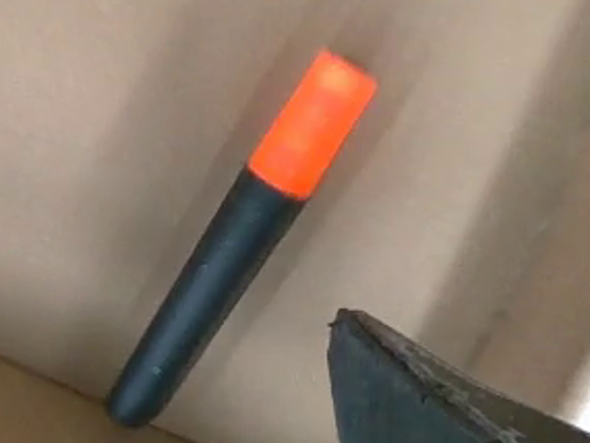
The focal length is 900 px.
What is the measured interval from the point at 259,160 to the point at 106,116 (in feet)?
0.153

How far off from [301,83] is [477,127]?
0.159 ft

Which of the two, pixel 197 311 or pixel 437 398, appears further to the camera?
pixel 197 311

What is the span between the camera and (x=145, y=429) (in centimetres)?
24.9

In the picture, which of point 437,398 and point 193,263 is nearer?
point 437,398

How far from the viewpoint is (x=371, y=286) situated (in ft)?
0.803

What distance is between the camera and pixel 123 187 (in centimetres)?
24.1

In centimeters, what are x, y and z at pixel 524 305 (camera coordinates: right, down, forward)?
(5.4, 2.0, 23.4)

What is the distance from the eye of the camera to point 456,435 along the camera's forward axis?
0.103 metres

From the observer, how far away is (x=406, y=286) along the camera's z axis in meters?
0.245

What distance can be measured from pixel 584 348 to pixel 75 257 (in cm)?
12.9

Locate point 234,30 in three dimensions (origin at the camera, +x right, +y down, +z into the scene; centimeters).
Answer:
(-1.6, -5.0, 23.4)

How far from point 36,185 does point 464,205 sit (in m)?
0.114

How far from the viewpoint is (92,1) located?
0.763 feet

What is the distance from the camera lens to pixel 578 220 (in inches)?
8.87

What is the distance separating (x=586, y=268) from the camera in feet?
0.674
